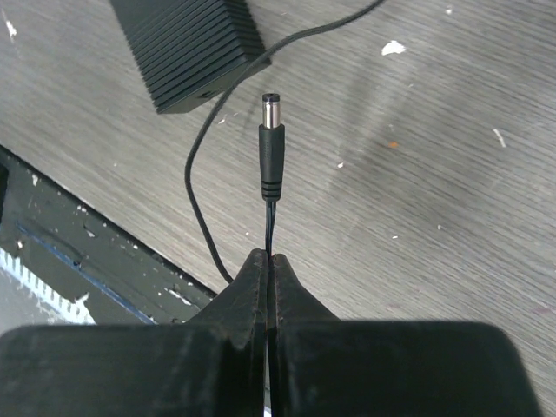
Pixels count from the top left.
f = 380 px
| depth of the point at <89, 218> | 12.0 inches. |
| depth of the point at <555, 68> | 6.2 inches. |
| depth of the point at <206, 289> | 10.9 inches. |
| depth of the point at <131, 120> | 10.1 inches. |
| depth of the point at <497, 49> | 6.4 inches. |
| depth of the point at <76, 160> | 11.5 inches. |
